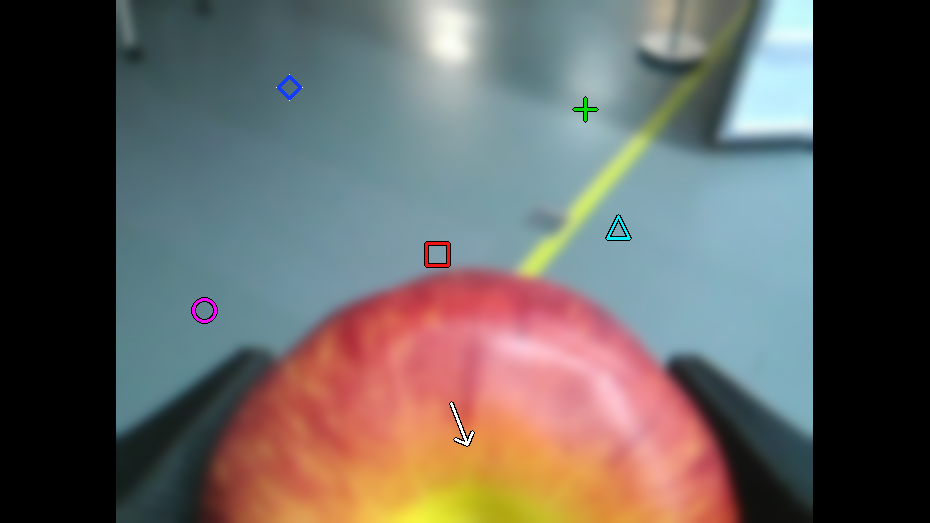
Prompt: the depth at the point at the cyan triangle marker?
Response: 1.96 m

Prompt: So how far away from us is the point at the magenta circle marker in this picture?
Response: 1.68 m

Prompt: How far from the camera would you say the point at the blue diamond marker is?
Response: 2.55 m

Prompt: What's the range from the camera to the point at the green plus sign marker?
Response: 2.48 m

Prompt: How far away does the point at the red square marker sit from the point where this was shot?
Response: 1.85 m

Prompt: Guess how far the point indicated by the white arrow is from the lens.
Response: 0.09 m

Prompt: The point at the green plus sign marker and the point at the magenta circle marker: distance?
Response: 1.52 m

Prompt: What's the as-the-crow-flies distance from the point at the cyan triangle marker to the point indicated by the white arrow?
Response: 1.93 m

